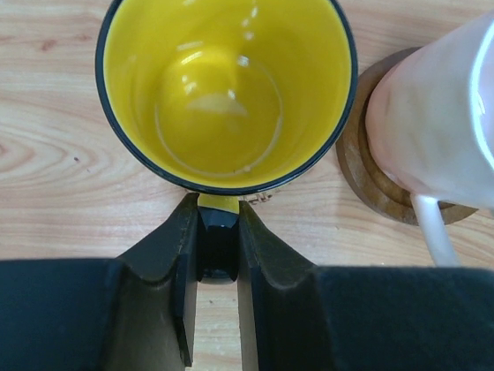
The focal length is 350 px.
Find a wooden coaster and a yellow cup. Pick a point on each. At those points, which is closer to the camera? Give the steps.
Wooden coaster: at (375, 188), depth ≈ 20.5 cm
Yellow cup: at (226, 54), depth ≈ 17.5 cm
Compare the depths: 17.5 < 20.5
Answer: yellow cup
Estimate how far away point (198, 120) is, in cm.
18.3
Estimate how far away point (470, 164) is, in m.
0.127
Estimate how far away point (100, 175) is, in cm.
20.4
